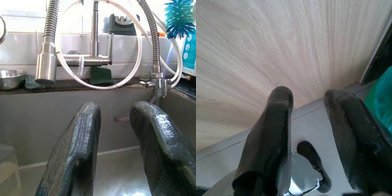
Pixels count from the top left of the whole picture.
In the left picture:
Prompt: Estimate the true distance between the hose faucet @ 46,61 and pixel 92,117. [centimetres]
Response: 14 cm

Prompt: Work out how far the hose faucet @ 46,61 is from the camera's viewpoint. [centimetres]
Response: Somewhere near 20 cm.

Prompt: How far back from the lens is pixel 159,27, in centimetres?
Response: 36 cm.

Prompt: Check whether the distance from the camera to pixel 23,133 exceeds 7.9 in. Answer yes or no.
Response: Yes

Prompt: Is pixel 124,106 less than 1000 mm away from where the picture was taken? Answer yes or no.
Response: Yes

